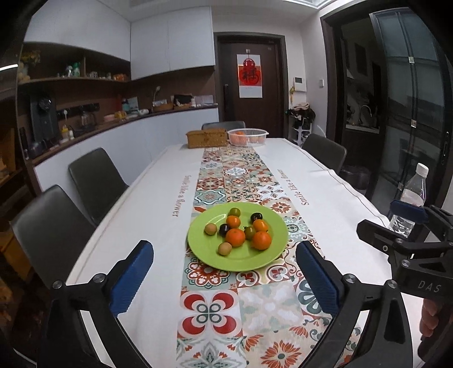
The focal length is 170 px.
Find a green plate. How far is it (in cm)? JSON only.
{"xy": [244, 257], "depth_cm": 32.2}
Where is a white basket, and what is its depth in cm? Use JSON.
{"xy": [252, 137], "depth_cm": 98.8}
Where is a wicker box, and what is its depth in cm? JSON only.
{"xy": [209, 137], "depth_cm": 104.5}
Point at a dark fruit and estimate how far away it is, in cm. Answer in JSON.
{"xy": [224, 229], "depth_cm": 37.3}
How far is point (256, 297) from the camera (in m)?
0.249
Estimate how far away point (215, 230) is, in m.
0.379
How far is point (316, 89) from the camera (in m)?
1.687
